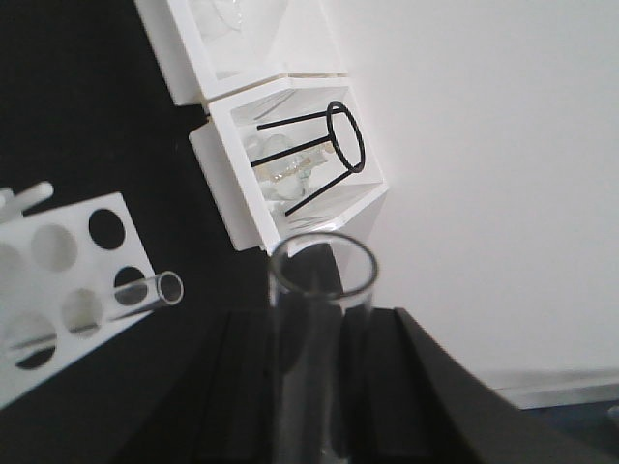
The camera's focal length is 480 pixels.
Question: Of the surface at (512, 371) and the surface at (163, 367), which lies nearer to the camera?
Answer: surface at (163, 367)

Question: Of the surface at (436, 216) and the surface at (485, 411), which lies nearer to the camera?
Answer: surface at (485, 411)

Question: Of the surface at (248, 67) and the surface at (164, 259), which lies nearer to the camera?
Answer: surface at (164, 259)

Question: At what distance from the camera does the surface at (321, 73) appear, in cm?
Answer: 62.2

